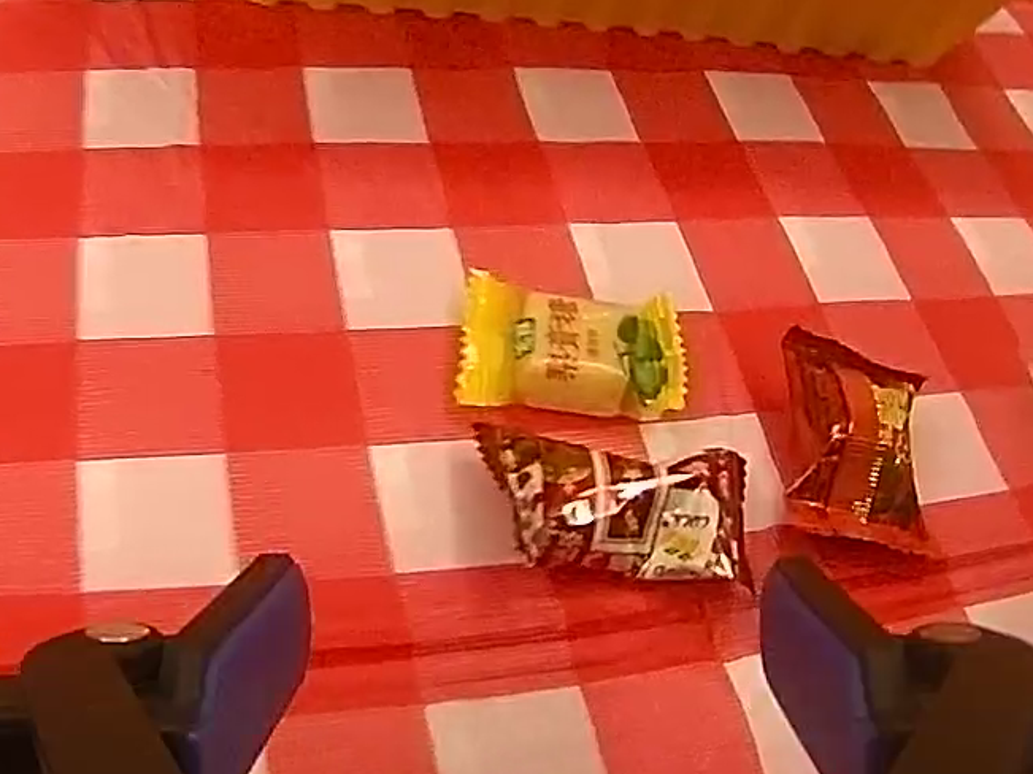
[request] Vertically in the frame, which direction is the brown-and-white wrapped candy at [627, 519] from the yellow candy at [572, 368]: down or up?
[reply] down
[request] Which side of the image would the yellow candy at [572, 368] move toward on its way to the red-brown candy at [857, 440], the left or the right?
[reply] right
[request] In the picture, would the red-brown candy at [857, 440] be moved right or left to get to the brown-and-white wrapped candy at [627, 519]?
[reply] left
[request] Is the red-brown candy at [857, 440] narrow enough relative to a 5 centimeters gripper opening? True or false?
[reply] True
